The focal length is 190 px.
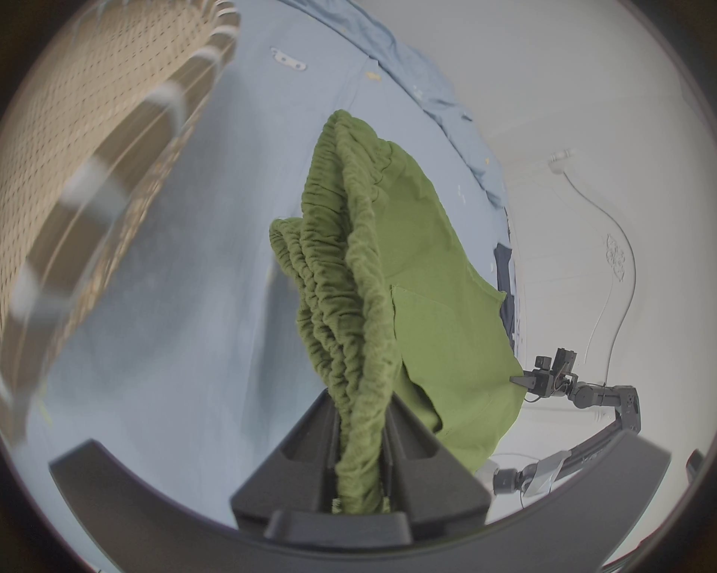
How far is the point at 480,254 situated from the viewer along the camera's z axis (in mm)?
420

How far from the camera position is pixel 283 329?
0.360 ft

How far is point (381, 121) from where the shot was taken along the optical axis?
0.22m

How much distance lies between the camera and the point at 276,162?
11.6cm

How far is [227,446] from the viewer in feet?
0.25

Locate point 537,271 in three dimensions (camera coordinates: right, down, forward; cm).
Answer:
(90.2, -7.9, 75.8)

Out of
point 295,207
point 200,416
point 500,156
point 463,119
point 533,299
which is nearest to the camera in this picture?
point 200,416

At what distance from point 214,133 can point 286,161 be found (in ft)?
0.18

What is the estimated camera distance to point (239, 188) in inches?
3.90

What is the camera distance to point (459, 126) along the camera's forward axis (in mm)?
428

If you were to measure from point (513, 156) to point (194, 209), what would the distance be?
1.69 m

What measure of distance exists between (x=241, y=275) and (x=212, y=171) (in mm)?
68

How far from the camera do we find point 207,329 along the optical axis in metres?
0.08

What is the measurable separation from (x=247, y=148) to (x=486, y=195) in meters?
0.82

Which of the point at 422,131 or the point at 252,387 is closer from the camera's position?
the point at 252,387

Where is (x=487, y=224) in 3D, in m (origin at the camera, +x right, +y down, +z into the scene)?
(0.412, -0.200, 0.533)

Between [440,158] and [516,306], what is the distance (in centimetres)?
81.7

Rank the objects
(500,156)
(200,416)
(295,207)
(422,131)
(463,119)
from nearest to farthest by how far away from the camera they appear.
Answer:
(200,416), (295,207), (422,131), (463,119), (500,156)

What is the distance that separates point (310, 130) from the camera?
140mm

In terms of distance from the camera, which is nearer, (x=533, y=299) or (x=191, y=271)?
(x=191, y=271)

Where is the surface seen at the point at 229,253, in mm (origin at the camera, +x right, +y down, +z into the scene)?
(-71, -18, 94)

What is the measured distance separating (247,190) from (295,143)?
0.205 ft

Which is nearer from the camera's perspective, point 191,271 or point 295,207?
point 191,271
